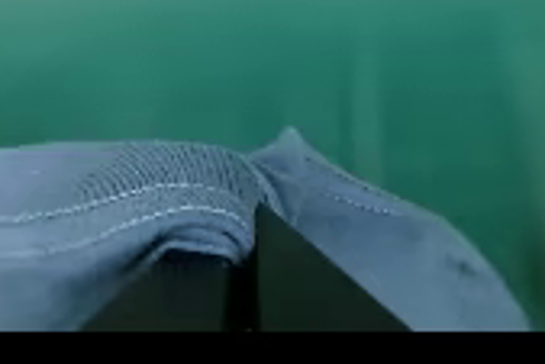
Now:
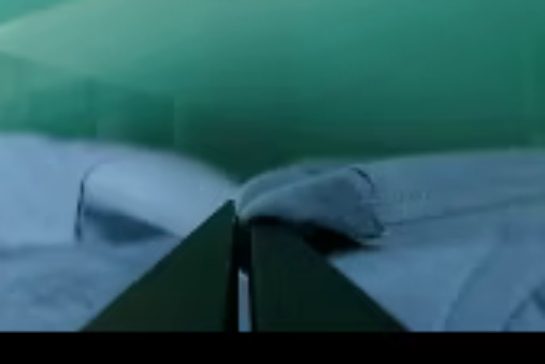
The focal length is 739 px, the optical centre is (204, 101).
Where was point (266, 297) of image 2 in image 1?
on the gripper
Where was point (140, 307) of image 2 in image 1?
on the gripper
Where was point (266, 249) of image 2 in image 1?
on the gripper
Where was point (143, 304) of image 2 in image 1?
on the gripper
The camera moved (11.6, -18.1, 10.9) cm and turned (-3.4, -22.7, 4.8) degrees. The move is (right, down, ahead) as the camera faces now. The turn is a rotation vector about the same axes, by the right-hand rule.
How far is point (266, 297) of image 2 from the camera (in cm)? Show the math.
Same point in image 1: it moves with the camera, so can't triangulate
Depth ≈ 11.7 cm
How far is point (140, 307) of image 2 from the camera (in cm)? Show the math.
Same point in image 1: it moves with the camera, so can't triangulate
Depth ≈ 11.3 cm
